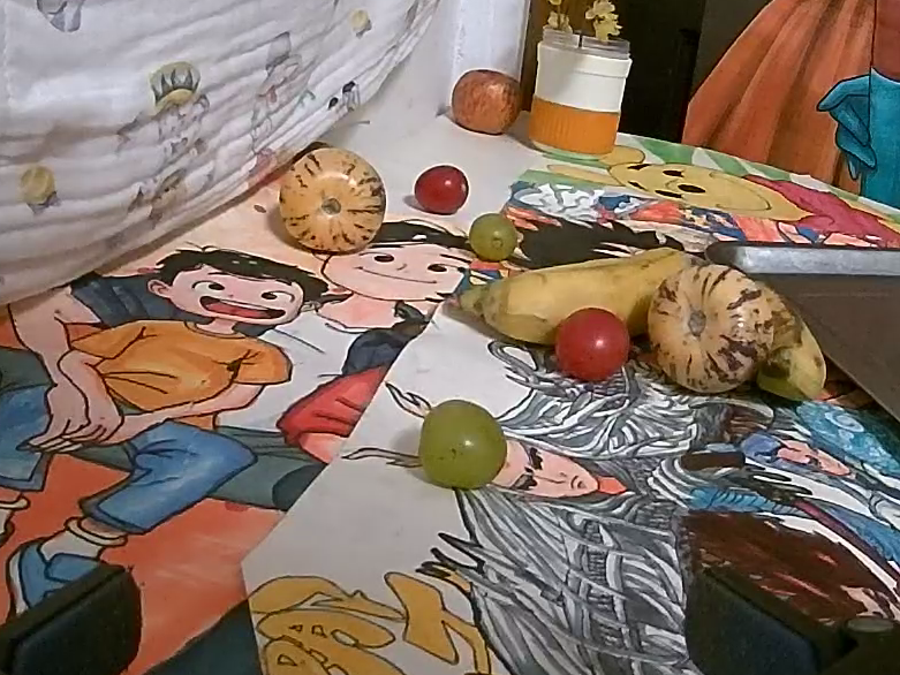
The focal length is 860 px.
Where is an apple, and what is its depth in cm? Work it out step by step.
Location: (486, 101)
Opposite edges: (450, 96), (520, 106)
Apparent size = sqrt((520 - 450)^2 + (106 - 96)^2) = 71 px
Physical size: about 6.3 cm
Distance = focal length * physical size / apparent size = 860 * 6.3 / 71 = 76.3 cm
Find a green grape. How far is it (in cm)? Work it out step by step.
Location: (460, 445)
Opposite edges: (454, 490), (472, 402)
Apparent size = sqrt((472 - 454)^2 + (490 - 402)^2) = 90 px
Physical size: about 2.6 cm
Distance = focal length * physical size / apparent size = 860 * 2.6 / 90 = 24.8 cm
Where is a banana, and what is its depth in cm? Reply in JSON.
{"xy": [573, 292], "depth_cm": 34.0}
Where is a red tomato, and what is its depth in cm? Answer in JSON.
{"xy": [592, 343], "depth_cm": 31.7}
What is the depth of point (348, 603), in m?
0.188
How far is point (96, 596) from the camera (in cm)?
11.1
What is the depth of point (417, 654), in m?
0.175
